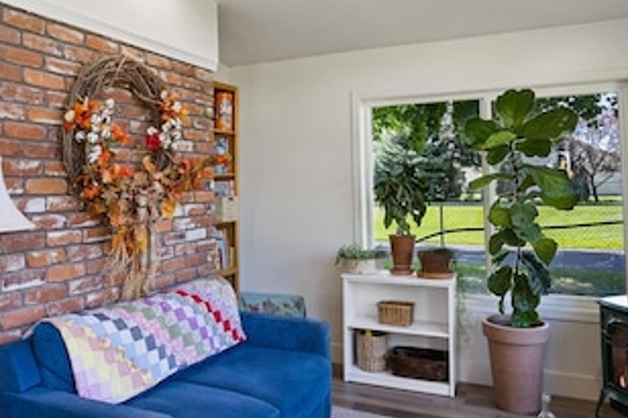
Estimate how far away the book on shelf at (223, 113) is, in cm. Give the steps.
Endpoints: (224, 89), (224, 132)
Actual span ≈ 32.8 cm
Apparent span = 132 - 89 = 43 px
Focal length ≈ 530 px
Depth = focal length · actual span / apparent span = 530 · 32.8 / 43 = 404.3 cm
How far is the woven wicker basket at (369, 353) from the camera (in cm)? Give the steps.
Endpoints: (371, 330), (371, 372)
Actual span ≈ 30.0 cm
Apparent span = 372 - 330 = 42 px
Depth = focal length · actual span / apparent span = 530 · 30.0 / 42 = 378.6 cm
